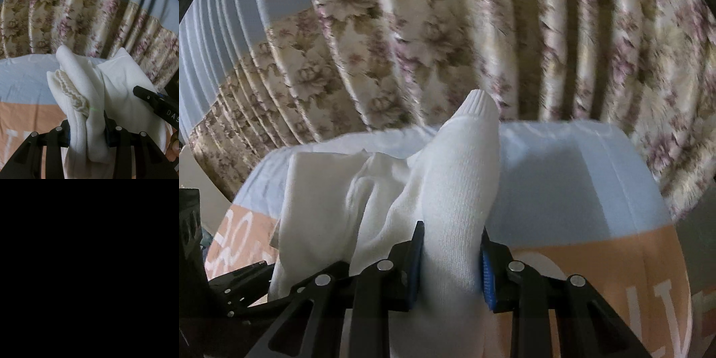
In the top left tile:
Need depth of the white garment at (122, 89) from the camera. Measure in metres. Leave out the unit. 0.135
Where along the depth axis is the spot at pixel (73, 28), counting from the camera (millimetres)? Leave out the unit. 370
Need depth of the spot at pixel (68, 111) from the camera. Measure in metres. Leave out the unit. 0.084
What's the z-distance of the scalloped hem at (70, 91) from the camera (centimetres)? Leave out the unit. 8.4
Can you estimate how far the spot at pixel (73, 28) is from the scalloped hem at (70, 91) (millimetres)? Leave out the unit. 449
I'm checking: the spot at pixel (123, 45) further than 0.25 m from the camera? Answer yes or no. Yes.
